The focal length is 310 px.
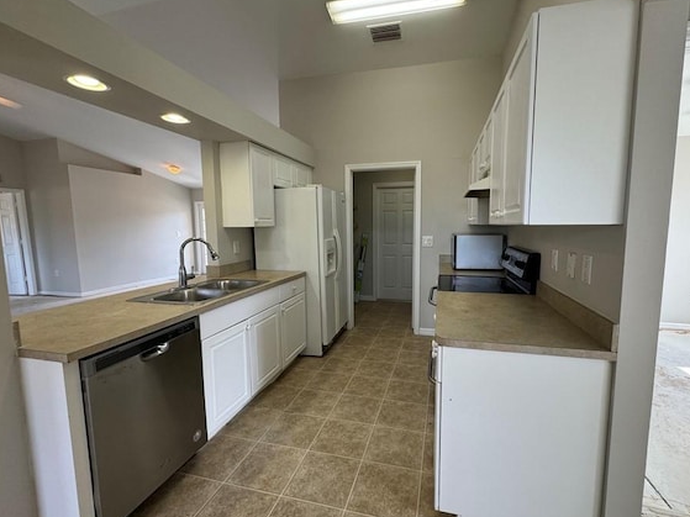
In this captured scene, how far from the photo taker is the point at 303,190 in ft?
10.4

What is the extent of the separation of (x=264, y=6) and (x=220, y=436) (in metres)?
3.25

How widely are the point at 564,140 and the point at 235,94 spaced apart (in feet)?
12.0

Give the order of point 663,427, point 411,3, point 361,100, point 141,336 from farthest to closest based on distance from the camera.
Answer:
1. point 361,100
2. point 411,3
3. point 663,427
4. point 141,336

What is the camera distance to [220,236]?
3.02 m

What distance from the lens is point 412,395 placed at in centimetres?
248

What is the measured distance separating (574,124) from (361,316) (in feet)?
12.9

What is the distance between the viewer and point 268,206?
3143 millimetres

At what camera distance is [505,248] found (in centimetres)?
298

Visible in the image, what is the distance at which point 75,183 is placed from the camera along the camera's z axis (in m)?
6.39

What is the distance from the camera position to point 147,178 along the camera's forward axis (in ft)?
25.5

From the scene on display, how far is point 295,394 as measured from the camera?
2583 mm

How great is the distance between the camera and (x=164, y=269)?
835 centimetres

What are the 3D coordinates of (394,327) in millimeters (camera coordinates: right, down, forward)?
(670, 922, 4164)

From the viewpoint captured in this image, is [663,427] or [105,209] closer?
[663,427]

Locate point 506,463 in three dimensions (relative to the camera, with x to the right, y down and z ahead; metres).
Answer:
(0.65, 0.81, 1.22)

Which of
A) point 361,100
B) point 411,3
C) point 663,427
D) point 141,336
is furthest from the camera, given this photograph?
point 361,100

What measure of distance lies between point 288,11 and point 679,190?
4.85 m

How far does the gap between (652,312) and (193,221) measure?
384 inches

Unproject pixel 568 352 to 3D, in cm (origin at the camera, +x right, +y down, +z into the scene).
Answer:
(82, 34, 110)

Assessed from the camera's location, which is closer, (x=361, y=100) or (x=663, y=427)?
(x=663, y=427)

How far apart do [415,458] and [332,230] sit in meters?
2.32

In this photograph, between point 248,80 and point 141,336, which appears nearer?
point 141,336
